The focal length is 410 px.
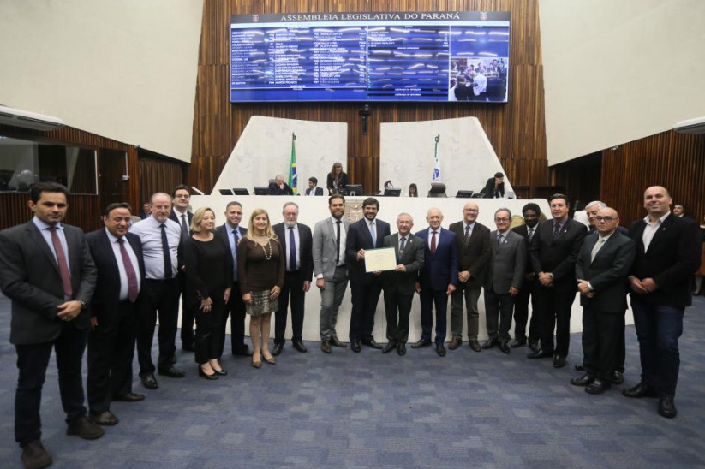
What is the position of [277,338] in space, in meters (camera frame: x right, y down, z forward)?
(-0.75, 1.04, 4.17)

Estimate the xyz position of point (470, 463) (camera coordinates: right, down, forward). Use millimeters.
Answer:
(668, 1294, 2346)

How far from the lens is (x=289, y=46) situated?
11.5 m

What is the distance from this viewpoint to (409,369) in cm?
380

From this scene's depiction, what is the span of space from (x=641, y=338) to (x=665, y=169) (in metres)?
6.07

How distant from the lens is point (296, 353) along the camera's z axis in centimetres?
418

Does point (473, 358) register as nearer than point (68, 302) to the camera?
No

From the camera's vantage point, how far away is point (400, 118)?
38.7 feet

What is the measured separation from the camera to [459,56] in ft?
37.1

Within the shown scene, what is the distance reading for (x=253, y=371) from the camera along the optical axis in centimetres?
371

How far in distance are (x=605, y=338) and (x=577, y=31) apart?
9.44m

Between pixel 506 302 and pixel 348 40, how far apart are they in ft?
31.4

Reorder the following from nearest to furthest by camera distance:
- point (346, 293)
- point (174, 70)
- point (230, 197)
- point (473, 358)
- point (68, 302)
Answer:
1. point (68, 302)
2. point (473, 358)
3. point (346, 293)
4. point (230, 197)
5. point (174, 70)

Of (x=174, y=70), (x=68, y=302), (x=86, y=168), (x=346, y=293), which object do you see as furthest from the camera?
(x=174, y=70)

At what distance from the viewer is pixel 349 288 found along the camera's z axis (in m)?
5.15

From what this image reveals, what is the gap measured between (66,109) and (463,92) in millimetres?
9275

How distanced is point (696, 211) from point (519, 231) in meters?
5.00

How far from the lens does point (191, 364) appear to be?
390 centimetres

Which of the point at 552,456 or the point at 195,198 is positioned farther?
the point at 195,198

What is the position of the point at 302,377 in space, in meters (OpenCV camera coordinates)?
(-0.42, 1.23, 3.57)

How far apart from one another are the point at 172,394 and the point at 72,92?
711 cm

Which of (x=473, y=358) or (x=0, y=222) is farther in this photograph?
(x=0, y=222)

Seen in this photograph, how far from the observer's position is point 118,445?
2529 mm
